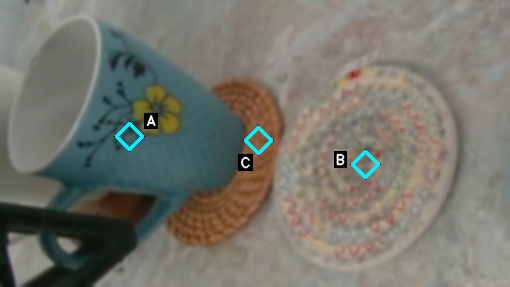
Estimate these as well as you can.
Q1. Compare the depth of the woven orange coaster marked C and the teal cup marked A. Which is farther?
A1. As for the woven orange coaster marked C and the teal cup marked A, the farther away is the woven orange coaster.

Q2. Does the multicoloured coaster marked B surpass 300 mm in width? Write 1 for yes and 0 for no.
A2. 0

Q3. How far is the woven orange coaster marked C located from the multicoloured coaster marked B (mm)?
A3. The straight-line distance between the woven orange coaster marked C and the multicoloured coaster marked B is 81 mm.

